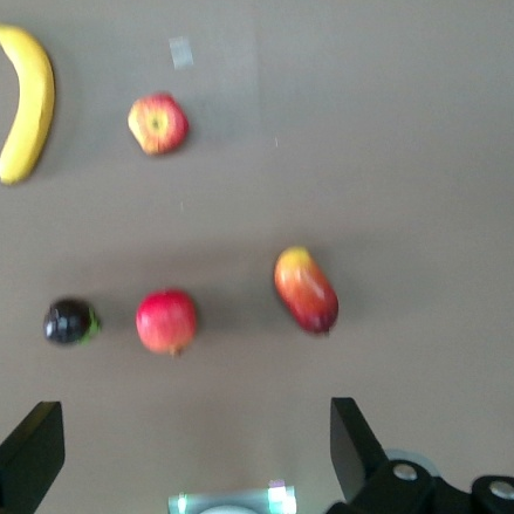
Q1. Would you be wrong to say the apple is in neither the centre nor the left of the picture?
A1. yes

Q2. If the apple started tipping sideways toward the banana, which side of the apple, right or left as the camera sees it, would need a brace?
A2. left

